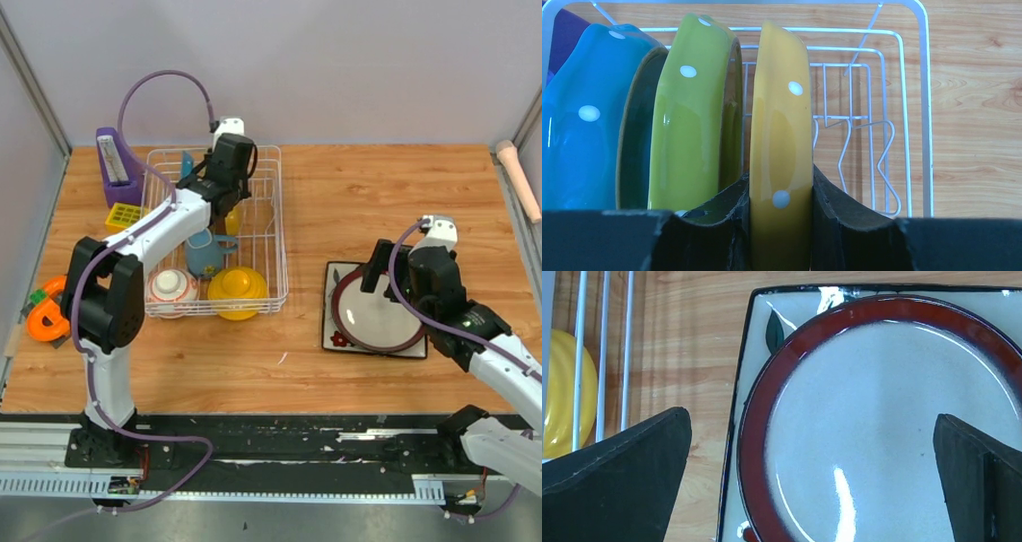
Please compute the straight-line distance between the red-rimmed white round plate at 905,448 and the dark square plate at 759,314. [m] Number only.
0.147
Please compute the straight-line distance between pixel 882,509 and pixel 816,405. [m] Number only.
0.081
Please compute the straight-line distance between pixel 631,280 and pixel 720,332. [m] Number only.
0.091
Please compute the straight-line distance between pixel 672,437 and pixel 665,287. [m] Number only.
0.271
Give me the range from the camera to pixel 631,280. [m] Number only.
0.360
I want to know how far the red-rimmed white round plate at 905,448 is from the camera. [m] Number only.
0.261
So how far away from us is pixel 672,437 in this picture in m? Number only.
0.138
